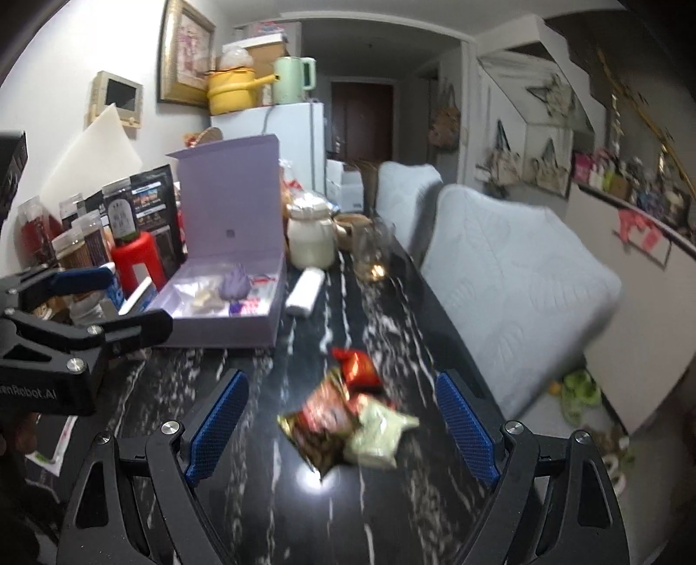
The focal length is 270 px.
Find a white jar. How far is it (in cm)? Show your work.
Location: (310, 226)
Edges: (306, 194), (314, 267)
Apparent size = sqrt((314 - 306)^2 + (267 - 194)^2) = 73 px
True size ≈ 14.8 cm
Distance from the camera = focal length * true size / apparent size = 270 * 14.8 / 73 = 54.7 cm
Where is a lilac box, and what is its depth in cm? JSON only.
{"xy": [230, 189], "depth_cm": 46.1}
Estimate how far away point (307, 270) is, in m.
0.521
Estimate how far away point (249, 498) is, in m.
0.192
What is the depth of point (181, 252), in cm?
52.4
